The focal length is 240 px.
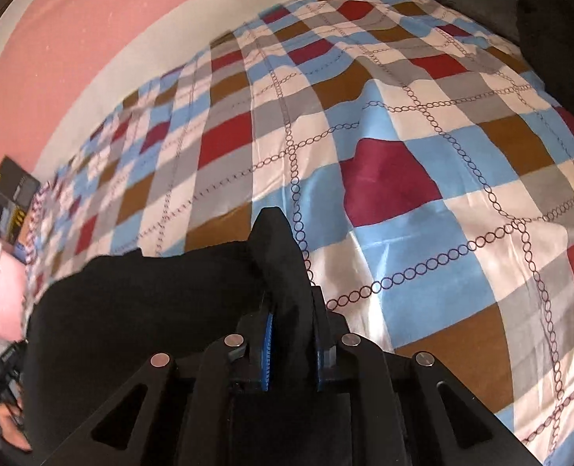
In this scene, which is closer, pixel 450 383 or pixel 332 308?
pixel 450 383

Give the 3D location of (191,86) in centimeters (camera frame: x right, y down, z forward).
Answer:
(-19.7, -30.1, 40.3)

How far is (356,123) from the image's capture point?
19.9 cm

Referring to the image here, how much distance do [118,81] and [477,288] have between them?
877 millimetres

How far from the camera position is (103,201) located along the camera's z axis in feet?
1.133

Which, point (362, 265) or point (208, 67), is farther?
point (208, 67)

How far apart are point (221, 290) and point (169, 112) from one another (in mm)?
394

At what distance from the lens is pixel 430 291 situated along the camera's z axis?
0.121m

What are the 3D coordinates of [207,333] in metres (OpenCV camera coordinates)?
(-0.054, 0.069, 0.149)

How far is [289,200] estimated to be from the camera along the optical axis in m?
0.195

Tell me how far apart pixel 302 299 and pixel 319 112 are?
0.679ft

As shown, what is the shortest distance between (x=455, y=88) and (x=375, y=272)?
9.18 inches

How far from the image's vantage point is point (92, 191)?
397 mm

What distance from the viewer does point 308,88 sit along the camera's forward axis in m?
0.264

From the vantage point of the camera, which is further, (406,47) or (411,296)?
(406,47)

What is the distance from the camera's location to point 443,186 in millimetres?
145

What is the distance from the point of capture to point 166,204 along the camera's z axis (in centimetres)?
25.6

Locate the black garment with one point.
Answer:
[142,303]
